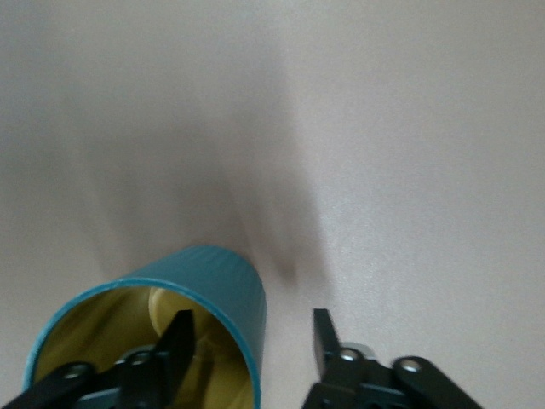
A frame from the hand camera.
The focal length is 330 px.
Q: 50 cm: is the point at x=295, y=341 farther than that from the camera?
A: No.
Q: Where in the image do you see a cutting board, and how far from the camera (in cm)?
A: I can't see the cutting board here.
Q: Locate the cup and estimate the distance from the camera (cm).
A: x=224, y=279, 14.9 cm
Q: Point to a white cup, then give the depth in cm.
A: This image doesn't seem to have a white cup in it.
